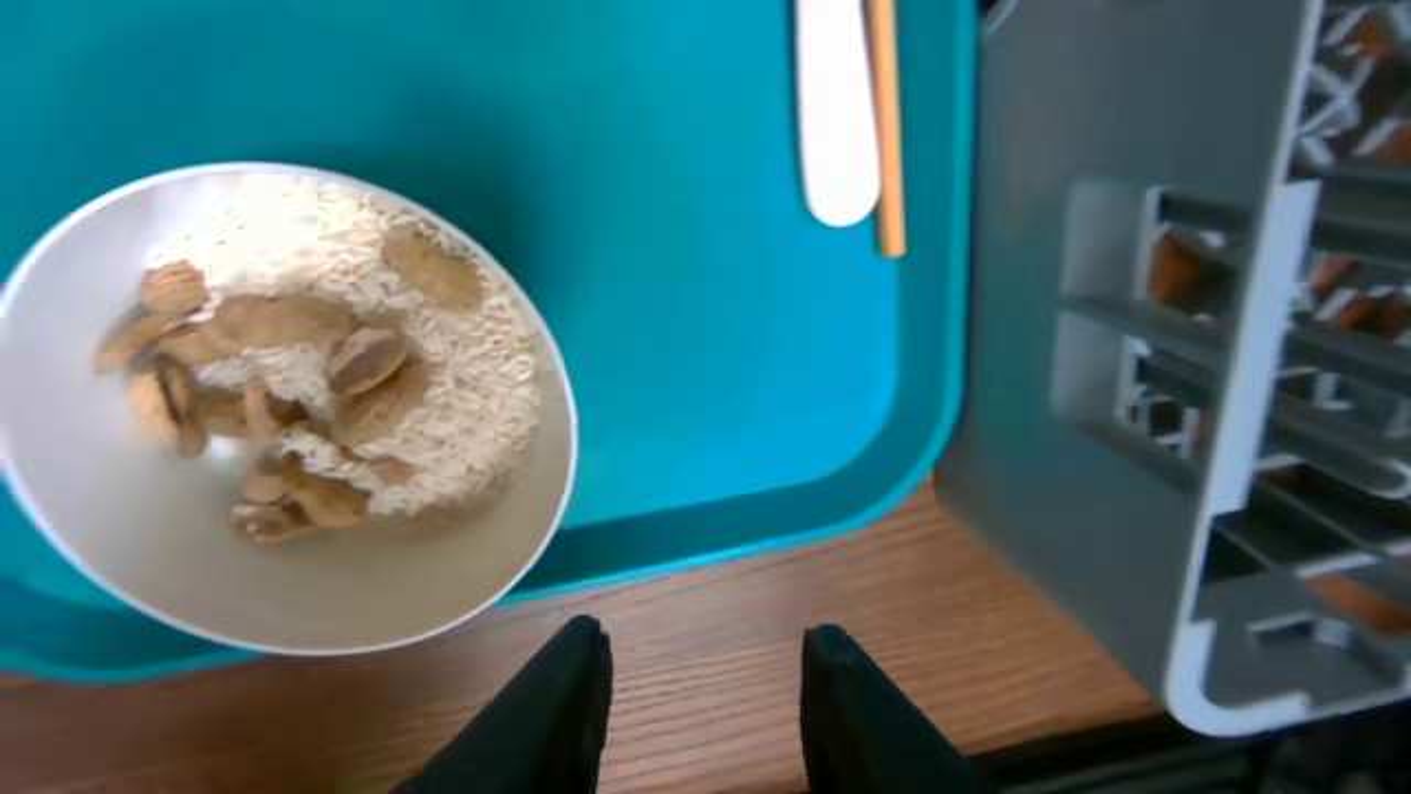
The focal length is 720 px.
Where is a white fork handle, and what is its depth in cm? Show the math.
Position in the image: (834, 78)
Endpoints: (798, 115), (873, 110)
Size in pixels = sqrt((873 - 798)**2 + (115 - 110)**2) = 75 px
Actual size ~ 2.0 cm
Depth = focal length * actual size / size in pixels = 720 * 2.0 / 75 = 19.2 cm
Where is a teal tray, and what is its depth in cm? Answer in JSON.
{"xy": [576, 122], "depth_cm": 18.8}
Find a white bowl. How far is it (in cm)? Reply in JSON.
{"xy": [360, 592], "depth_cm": 19.1}
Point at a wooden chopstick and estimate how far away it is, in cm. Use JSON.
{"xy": [885, 241], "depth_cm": 21.0}
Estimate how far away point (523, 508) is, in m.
0.19
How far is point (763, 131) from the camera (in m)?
0.20
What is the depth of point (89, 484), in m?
0.16
